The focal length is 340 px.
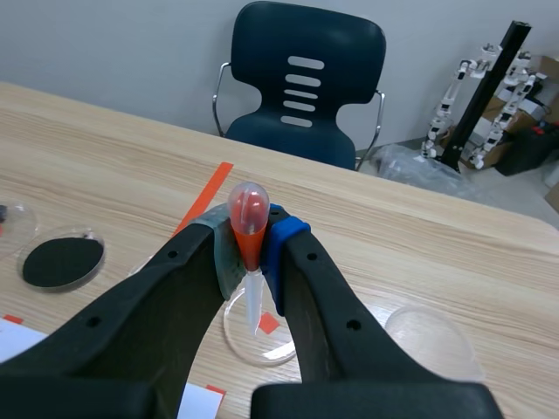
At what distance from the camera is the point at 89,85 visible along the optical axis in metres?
1.156

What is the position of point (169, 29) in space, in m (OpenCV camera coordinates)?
(-0.369, -0.572, 1.085)

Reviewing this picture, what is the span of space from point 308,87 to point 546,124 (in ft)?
4.766

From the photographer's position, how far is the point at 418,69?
4.968 feet

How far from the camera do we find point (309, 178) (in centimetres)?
55.0

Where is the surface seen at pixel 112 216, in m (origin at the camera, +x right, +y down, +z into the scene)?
(-0.228, 0.011, 0.448)

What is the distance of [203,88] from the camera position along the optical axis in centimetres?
125.2

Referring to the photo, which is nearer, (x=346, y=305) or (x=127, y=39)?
(x=346, y=305)

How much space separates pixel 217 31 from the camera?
1.120m

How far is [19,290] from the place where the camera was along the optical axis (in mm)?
362

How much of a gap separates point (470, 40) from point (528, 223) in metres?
1.268

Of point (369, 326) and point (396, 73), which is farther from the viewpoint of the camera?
point (396, 73)

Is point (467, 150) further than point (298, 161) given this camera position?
Yes

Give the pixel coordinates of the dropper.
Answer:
(246,223)

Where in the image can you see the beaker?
(430,335)

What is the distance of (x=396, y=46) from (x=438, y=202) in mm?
1107

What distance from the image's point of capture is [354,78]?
3.305 ft

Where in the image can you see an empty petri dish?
[255,339]

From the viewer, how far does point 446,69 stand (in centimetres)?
155.0

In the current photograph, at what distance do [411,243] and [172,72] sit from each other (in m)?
1.049
